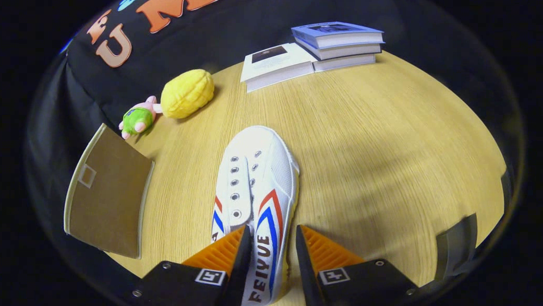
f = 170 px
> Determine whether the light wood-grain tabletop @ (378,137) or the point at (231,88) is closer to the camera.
light wood-grain tabletop @ (378,137)
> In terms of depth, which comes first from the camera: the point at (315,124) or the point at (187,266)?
point at (187,266)
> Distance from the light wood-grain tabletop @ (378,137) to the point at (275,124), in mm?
155
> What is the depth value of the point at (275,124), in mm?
268
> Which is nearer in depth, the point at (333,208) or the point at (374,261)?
point at (374,261)
